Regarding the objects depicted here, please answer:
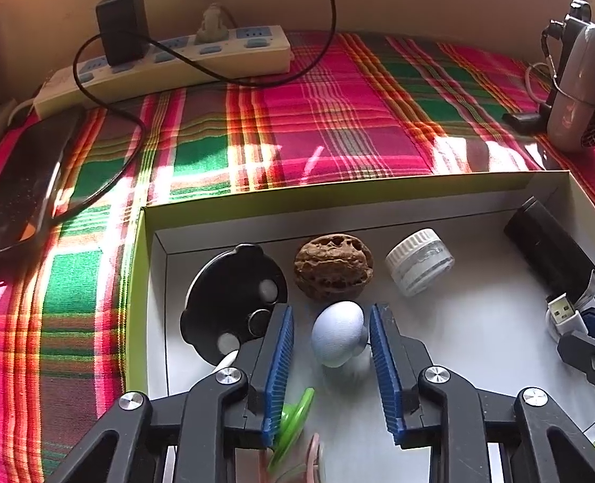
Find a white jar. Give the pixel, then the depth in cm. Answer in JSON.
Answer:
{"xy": [419, 260], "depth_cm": 12.7}

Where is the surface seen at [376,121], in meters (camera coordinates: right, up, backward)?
(0.057, 0.089, -0.226)

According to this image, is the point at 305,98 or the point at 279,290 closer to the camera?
the point at 279,290

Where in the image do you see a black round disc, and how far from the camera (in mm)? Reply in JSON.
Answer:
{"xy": [229, 299], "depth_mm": 113}

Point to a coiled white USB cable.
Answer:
(564, 312)

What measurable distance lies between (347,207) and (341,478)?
11.6cm

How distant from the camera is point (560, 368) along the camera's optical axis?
0.118 m

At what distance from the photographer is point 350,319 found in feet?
0.372

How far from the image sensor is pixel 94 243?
158 mm

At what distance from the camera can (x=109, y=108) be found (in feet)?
0.769

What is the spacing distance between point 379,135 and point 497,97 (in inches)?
7.28

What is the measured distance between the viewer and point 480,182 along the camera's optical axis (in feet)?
0.486

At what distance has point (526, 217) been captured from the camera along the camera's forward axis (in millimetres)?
143

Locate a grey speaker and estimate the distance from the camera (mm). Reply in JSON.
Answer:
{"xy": [591, 86], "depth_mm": 163}

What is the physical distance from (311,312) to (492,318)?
0.089 meters

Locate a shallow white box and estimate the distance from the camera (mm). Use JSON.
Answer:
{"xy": [489, 197], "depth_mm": 160}

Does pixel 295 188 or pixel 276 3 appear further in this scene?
pixel 276 3

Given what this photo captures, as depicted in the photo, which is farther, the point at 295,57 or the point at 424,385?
the point at 295,57

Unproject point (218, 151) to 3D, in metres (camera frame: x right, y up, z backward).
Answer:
(-0.051, 0.056, -0.198)

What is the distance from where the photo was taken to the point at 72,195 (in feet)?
0.587

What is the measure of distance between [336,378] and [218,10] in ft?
1.051

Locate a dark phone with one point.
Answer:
[21,181]

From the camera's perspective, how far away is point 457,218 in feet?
0.553
